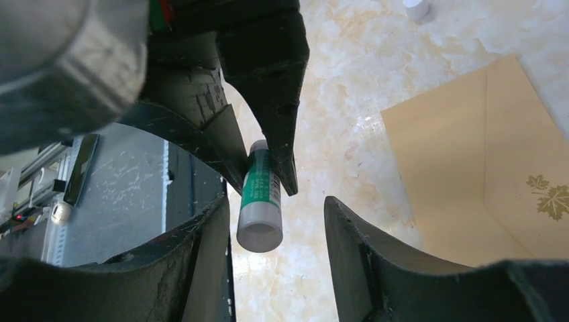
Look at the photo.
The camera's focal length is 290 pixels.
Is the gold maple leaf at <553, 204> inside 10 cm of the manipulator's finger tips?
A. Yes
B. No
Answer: B
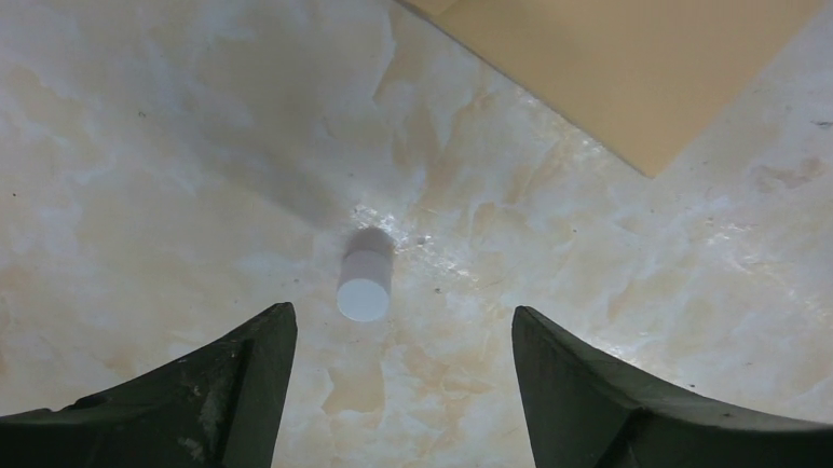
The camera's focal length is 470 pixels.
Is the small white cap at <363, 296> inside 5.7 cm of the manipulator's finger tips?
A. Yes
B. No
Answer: A
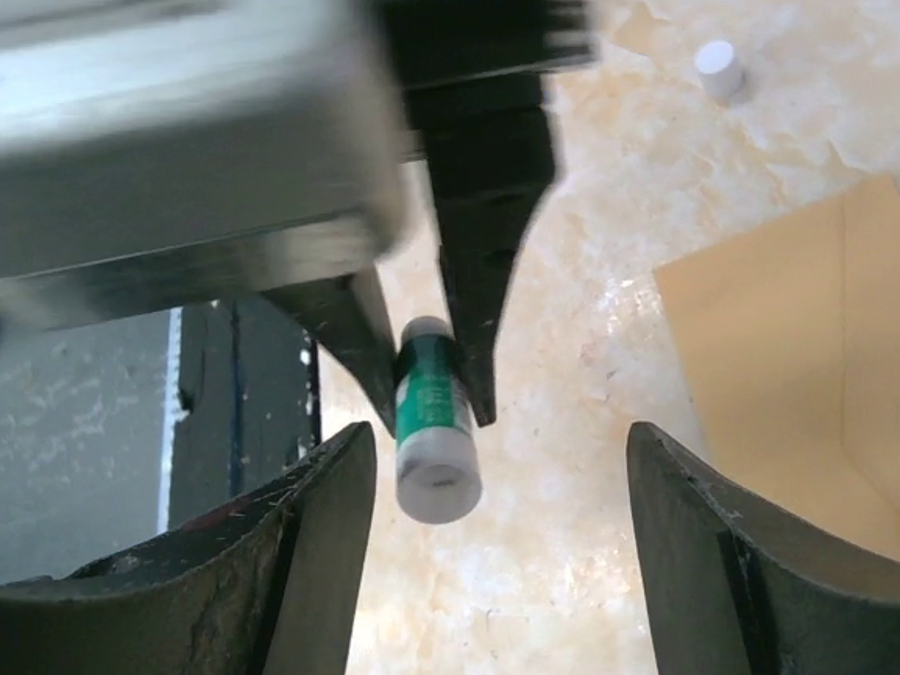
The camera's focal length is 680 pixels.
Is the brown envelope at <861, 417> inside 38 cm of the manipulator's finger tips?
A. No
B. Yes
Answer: B
